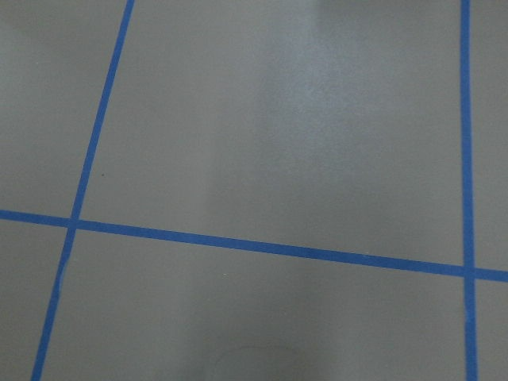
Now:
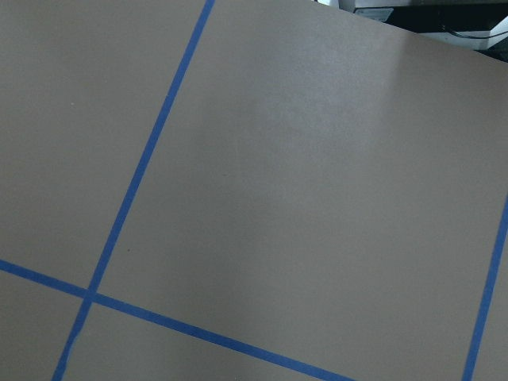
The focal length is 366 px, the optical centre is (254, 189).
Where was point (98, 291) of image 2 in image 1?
[79, 218]
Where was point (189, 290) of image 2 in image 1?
[164, 199]
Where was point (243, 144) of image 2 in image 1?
[192, 60]
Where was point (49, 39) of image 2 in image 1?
[13, 19]
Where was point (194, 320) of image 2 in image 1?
[173, 225]
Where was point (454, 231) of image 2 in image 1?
[414, 87]
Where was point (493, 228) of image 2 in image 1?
[455, 76]
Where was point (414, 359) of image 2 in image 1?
[403, 217]
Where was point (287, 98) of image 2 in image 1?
[226, 11]
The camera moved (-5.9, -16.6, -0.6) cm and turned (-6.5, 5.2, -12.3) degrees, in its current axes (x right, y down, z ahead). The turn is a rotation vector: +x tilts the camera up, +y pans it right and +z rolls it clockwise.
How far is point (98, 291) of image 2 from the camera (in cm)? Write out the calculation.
Match in image 1: (79, 218)
Lens distortion: small
With the camera's turn undone = (79, 218) rotated by (6.5, -5.2, 12.3) degrees = (38, 133)
Parallax in y = 133 - 291 = -158 px
Pixels from centre = 133 - 189 = -56 px
Depth = (focal length · move down - pixels from centre · move ahead) / parallax = (366 · (-16.6) - (-56) · (-0.6)) / (-158) = (-6075.6 - 33.6) / (-158) = -6109.2 / (-158) = 38.7 cm
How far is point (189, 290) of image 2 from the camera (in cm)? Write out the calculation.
Match in image 1: (164, 199)
Lens distortion: small
With the camera's turn undone = (164, 199) rotated by (6.5, -5.2, 12.3) degrees = (132, 134)
Parallax in y = 134 - 290 = -156 px
Pixels from centre = 134 - 189 = -55 px
Depth = (focal length · move down - pixels from centre · move ahead) / parallax = (366 · (-16.6) - (-55) · (-0.6)) / (-156) = (-6075.6 - 33) / (-156) = -6108.6 / (-156) = 39.2 cm
